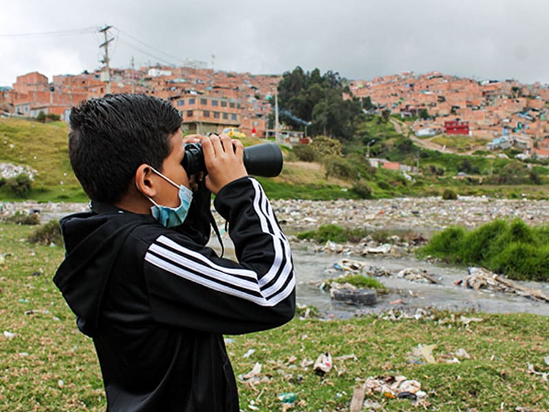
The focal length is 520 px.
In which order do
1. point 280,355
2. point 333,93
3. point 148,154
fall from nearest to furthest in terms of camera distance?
point 148,154 < point 280,355 < point 333,93

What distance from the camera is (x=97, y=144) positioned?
3.65ft

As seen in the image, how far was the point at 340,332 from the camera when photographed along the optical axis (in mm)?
4559

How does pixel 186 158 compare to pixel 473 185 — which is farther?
pixel 473 185

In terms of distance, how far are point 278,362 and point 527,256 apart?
6324 mm

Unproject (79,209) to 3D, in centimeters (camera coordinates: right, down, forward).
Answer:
(-757, 12, 2038)

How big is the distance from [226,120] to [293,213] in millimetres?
29358

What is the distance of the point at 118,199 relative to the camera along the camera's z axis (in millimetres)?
1167

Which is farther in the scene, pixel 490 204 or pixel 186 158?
pixel 490 204

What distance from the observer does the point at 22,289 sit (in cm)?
551

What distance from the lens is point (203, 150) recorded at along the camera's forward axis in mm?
1213

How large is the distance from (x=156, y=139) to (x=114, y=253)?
267mm

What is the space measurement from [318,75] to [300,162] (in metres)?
36.8

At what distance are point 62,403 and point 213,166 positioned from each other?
7.34 ft

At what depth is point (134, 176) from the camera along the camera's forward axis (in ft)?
3.74

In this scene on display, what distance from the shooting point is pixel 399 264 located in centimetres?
963

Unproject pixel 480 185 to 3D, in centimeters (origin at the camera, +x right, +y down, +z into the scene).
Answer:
(1741, -171, 4422)

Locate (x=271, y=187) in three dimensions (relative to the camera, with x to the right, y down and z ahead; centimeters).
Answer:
(-17, -101, 2803)

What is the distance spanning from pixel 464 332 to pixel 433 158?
63.3 metres

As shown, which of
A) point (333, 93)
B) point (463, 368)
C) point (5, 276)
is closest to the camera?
point (463, 368)

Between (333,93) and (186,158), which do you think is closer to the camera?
(186,158)

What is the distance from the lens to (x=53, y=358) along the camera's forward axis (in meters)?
3.47

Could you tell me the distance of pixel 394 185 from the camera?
39.0 metres
